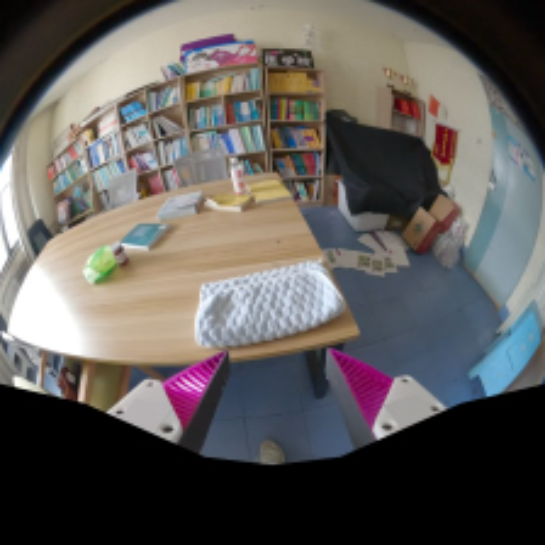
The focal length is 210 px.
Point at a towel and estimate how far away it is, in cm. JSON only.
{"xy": [268, 302], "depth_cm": 49.3}
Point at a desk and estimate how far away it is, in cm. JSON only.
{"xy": [147, 293], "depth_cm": 59.4}
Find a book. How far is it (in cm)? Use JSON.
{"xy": [149, 237], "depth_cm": 81.0}
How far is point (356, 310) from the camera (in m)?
1.354
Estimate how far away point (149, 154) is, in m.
1.836
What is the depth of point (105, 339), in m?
0.460
